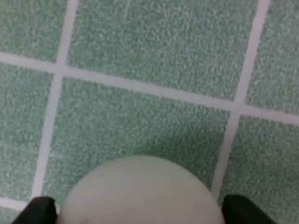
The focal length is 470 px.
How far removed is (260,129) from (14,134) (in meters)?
0.066

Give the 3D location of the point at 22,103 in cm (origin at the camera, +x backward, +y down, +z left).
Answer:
(-12.4, -0.2, 3.4)

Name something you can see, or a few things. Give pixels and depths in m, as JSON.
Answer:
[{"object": "pinched ball", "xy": [140, 221], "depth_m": 0.095}]

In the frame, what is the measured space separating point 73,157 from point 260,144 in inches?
2.00

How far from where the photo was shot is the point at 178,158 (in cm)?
12.8

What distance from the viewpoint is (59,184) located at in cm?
12.8

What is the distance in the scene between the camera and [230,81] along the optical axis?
0.410 ft

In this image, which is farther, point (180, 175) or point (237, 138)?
point (237, 138)

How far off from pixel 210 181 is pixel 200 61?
3.3cm

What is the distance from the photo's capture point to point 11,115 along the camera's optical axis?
124 mm

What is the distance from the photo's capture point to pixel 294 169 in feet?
0.424

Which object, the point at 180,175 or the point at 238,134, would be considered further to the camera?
the point at 238,134

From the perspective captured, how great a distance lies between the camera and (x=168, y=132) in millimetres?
127

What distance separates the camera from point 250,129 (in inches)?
5.01

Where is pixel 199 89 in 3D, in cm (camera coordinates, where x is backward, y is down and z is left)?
(-12.5, -0.6, -1.3)

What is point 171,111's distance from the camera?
126mm
